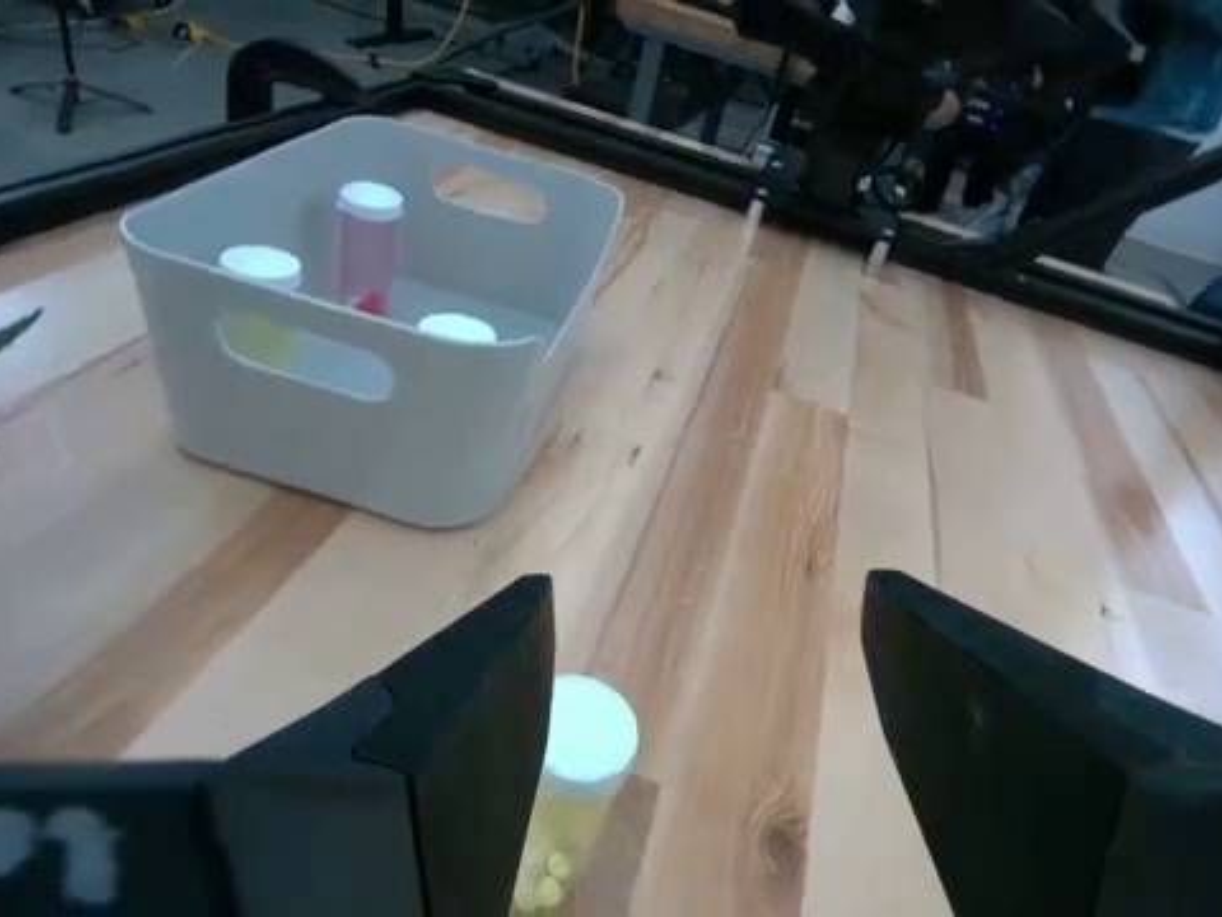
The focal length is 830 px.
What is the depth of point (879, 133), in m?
0.654
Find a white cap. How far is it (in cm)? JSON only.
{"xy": [594, 737], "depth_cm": 18.0}
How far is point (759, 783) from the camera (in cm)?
25.2
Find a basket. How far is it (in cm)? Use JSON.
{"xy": [385, 416], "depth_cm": 26.9}
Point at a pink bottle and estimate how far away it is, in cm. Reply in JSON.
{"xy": [367, 202], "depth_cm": 36.3}
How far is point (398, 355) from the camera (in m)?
0.252
